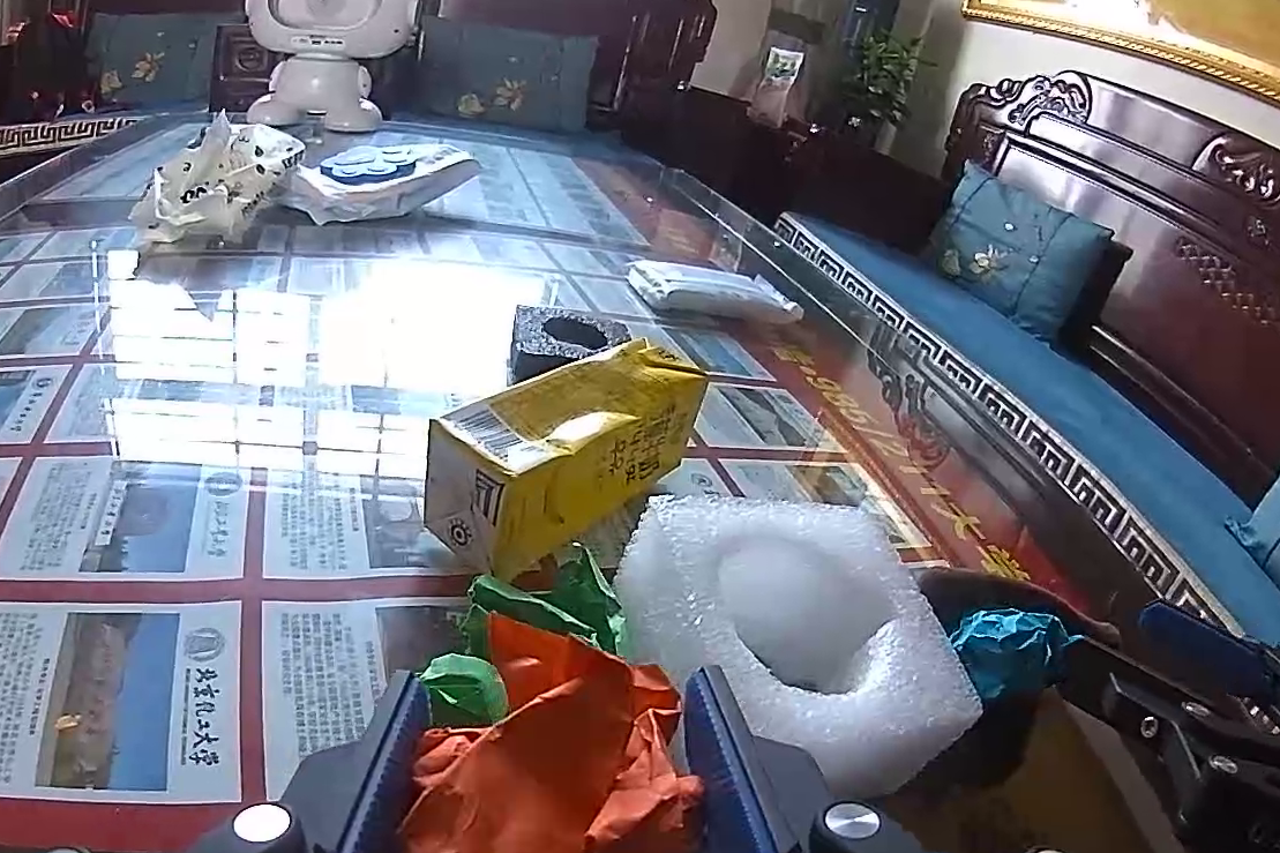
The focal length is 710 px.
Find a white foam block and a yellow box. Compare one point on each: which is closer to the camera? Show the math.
White foam block: at (716, 577), depth ≈ 18.2 cm
Yellow box: at (524, 468), depth ≈ 21.4 cm
Comparison: 18.2 < 21.4
Closer: white foam block
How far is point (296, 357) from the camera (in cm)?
33.9
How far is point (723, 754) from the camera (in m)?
0.093
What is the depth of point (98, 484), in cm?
23.3
